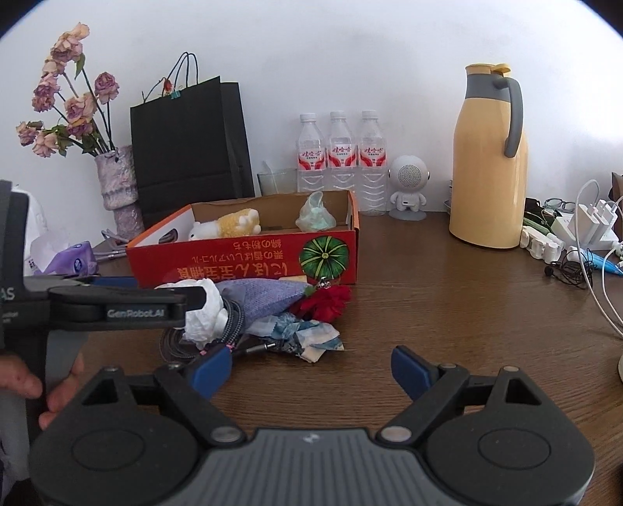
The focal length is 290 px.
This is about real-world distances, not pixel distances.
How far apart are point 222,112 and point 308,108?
0.19 m

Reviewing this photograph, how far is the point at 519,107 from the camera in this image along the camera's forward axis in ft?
0.87

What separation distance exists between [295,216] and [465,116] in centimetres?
35.8

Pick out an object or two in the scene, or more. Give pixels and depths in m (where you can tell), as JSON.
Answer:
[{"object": "red cardboard box", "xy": [248, 260], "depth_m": 0.341}, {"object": "braided cable", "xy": [230, 322]}, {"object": "purple cloth pouch", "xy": [264, 300], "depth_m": 0.269}, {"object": "red flower", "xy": [322, 304], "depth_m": 0.259}, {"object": "crumpled wrapper", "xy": [304, 334], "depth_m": 0.244}]

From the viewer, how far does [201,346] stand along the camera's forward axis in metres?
0.24

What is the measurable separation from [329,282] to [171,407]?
0.941 feet

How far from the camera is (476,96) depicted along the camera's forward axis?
0.34m

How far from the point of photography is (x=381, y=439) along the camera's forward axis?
0.06 meters

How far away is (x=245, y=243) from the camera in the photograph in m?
0.33

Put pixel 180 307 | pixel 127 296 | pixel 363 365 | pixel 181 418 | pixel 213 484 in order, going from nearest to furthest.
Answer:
pixel 213 484
pixel 181 418
pixel 127 296
pixel 180 307
pixel 363 365

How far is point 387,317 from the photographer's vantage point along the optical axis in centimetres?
28.7

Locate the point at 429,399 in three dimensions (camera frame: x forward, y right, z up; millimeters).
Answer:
(69, 32, -32)

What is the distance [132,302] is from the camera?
14.0cm

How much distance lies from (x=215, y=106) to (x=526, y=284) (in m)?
0.59

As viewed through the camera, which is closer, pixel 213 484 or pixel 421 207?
pixel 213 484

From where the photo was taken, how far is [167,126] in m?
0.48

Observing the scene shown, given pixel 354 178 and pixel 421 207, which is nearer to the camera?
pixel 354 178

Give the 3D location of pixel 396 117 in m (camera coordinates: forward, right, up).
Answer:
(0.525, 0.176, 0.344)
